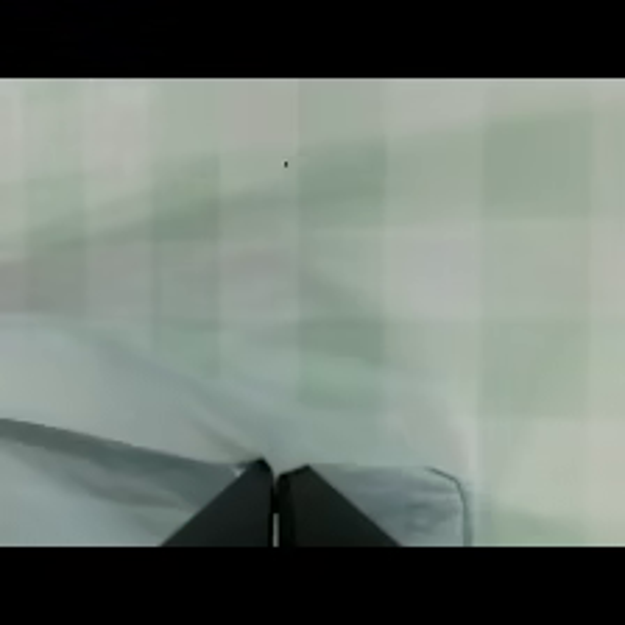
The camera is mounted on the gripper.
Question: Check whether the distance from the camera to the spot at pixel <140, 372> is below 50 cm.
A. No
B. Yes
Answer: B

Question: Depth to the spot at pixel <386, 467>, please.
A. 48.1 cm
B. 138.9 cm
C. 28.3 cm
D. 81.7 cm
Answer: C

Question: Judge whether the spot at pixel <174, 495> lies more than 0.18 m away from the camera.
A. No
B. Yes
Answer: B

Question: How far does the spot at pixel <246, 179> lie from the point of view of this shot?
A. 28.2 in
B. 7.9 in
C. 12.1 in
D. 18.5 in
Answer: C

